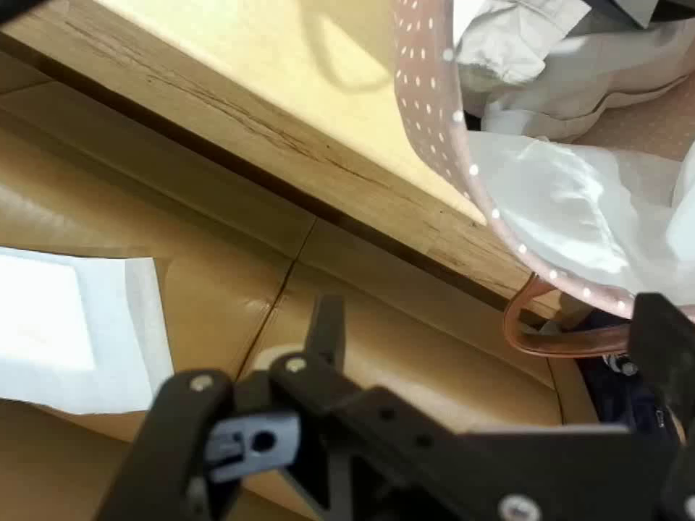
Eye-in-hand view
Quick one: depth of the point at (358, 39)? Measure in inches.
25.8 in

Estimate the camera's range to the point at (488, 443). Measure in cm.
9.1 cm

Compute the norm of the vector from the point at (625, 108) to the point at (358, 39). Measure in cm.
32.5 cm

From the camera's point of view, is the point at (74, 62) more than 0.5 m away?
Yes

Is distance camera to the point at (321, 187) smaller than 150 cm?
Yes

